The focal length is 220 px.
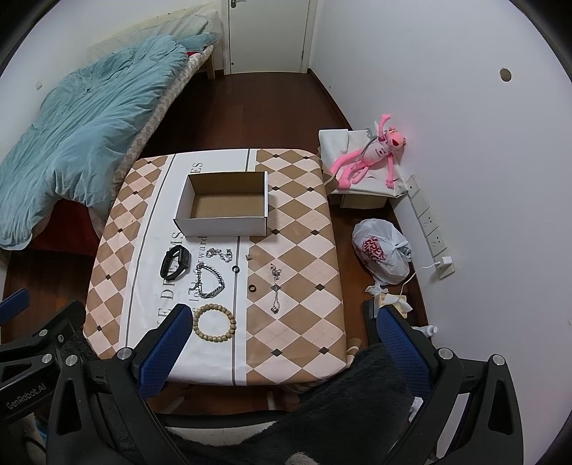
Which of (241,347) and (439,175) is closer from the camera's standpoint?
(241,347)

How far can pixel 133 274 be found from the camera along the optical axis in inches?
15.30

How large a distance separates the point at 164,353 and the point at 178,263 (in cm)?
34.3

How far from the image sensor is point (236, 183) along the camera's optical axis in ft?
1.555

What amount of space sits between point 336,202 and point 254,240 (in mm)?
629

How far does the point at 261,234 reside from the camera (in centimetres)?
44.9

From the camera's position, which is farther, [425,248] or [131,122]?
[425,248]

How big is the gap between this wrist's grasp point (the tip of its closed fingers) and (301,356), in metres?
0.275

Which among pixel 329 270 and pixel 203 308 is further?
pixel 329 270

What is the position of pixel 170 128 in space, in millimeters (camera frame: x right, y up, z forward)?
(-856, 856, 1332)

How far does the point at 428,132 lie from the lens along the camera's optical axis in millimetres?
637

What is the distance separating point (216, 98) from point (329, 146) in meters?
1.278

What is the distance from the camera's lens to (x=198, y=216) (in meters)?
0.465

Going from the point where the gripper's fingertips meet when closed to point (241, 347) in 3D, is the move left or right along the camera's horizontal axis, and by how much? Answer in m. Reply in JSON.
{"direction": "left", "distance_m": 0.076}

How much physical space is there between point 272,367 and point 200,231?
0.295 m

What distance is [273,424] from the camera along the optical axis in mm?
285

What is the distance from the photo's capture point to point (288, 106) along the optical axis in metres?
1.533

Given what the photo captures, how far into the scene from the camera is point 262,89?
1.689m

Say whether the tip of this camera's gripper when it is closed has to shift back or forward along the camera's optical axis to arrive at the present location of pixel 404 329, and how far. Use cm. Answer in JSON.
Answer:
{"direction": "back", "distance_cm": 4.8}

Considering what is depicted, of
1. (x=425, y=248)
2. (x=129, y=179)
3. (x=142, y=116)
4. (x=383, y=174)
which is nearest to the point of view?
(x=129, y=179)

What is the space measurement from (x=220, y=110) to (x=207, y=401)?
1.847 meters

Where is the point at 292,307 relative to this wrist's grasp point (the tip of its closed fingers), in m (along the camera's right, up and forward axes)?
(0.014, -0.081, 0.262)

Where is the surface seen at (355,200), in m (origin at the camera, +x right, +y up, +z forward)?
(0.313, 0.185, 0.931)

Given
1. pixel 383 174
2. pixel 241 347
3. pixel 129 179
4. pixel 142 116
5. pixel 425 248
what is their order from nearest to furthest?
pixel 241 347
pixel 129 179
pixel 142 116
pixel 425 248
pixel 383 174

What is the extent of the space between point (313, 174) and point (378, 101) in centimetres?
78.3

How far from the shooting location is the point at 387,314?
0.097m

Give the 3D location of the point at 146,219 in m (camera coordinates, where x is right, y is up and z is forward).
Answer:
(-0.333, 0.057, 0.454)
